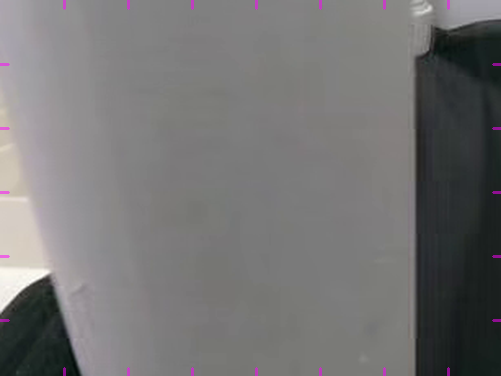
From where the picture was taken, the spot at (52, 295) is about 2.8 inches away.
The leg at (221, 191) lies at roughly 2.2 inches from the camera.
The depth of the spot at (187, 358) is 2.4 inches.
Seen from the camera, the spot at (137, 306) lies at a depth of 2.4 inches.
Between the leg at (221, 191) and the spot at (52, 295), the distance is 1.1 inches.
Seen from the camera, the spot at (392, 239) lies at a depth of 2.4 inches.
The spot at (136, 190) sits 2.3 inches from the camera.
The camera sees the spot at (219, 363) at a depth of 2.4 inches.
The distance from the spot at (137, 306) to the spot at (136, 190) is 0.4 inches.
